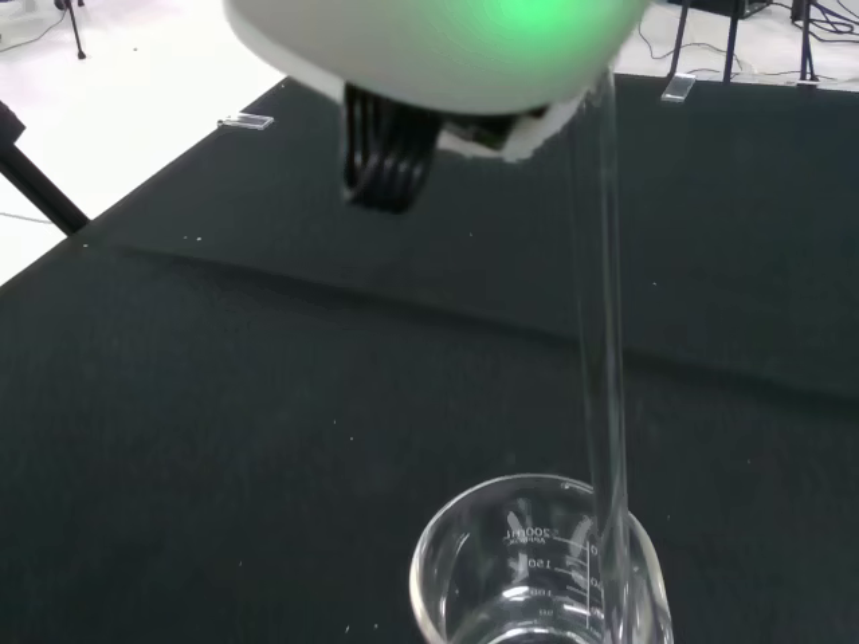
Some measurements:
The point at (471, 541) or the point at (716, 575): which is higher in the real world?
point at (471, 541)
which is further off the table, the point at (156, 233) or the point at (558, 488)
point at (558, 488)
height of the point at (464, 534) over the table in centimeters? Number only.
8.4
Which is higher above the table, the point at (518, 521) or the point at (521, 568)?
point at (518, 521)
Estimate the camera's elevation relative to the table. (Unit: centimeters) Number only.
29.2
